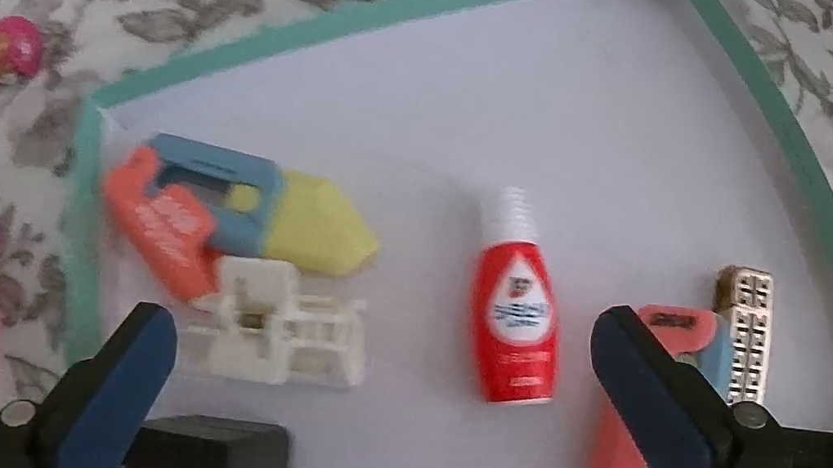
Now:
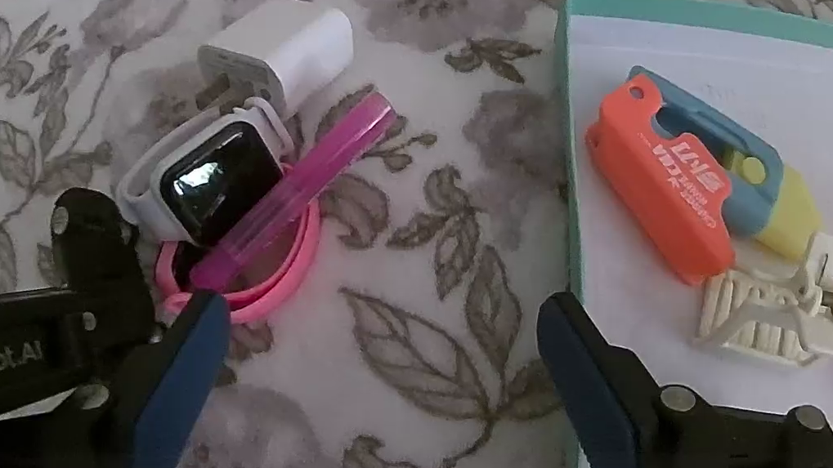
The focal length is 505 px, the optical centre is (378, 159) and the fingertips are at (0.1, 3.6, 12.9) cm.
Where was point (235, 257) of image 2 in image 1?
out of view
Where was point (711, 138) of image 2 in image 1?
[209, 179]
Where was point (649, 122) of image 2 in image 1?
[142, 187]
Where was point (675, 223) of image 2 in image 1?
[158, 268]
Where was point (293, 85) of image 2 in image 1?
out of view
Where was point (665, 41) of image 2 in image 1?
[198, 95]
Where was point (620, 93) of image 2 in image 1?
[120, 169]
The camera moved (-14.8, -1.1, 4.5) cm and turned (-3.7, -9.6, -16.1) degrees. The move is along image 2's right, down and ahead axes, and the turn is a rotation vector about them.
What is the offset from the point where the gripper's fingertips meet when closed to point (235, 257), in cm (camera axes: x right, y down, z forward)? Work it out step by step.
Match in image 1: out of view, so can't triangulate
Depth ≈ 14.1 cm
Right of the camera ≈ -4.2 cm
Down from the camera ≈ 2.9 cm
Offset = (right, down, depth) − fingertips = (-4.2, 2.9, 14.1) − (0.1, 3.6, 12.9) = (-4.3, -0.7, 1.2) cm
Would closing now pinch that exact spot? maybe
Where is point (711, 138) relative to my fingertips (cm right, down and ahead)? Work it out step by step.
Match in image 1: (209, 179)
Lens distortion: too large to triangulate
Depth ≈ 14.8 cm
Right of the camera ≈ 11.6 cm
Down from the camera ≈ -0.7 cm
Offset = (right, down, depth) − fingertips = (11.6, -0.7, 14.8) − (0.1, 3.6, 12.9) = (11.5, -4.3, 1.9) cm
Would closing now pinch that exact spot? no
